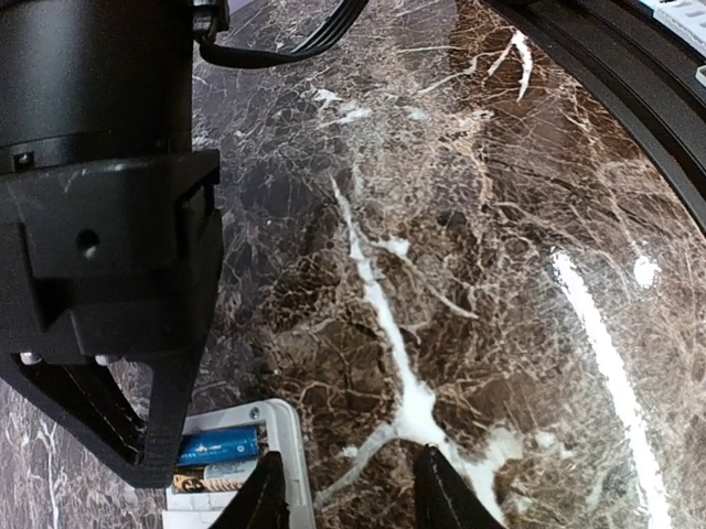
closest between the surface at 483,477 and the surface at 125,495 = The surface at 483,477.
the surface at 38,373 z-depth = 6.9 cm.
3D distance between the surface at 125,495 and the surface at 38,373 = 10.1 cm.
